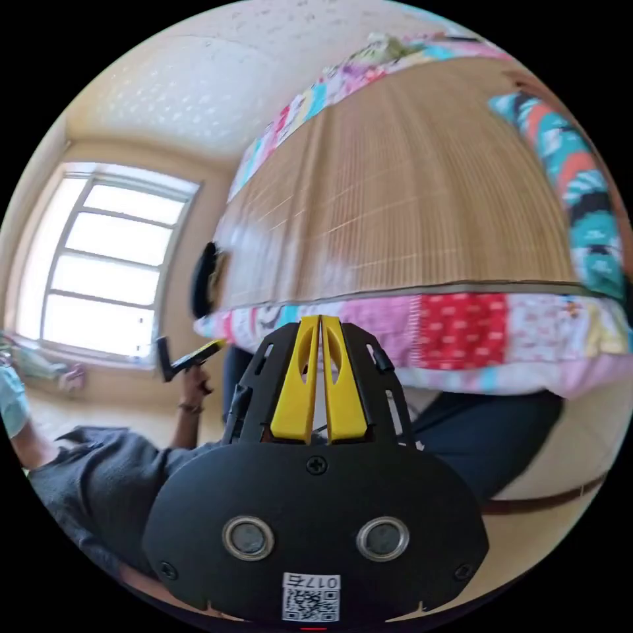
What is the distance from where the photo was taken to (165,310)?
5.117ft

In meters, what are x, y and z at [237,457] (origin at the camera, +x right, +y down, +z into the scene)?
(-0.024, 0.041, 0.045)

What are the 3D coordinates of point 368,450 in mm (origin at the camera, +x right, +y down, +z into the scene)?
(16, 39, 48)

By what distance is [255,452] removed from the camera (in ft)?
0.155

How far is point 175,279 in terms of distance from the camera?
1.592 m

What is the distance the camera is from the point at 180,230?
155.9 centimetres

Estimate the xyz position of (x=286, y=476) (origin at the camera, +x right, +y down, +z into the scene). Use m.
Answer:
(-0.009, 0.043, 0.042)

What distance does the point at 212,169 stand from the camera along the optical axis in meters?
1.591

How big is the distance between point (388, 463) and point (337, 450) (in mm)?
16

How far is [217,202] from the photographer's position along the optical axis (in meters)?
1.724

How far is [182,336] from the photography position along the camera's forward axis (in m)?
1.676

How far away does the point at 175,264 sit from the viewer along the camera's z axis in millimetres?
1580

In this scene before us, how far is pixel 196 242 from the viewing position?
167.3cm
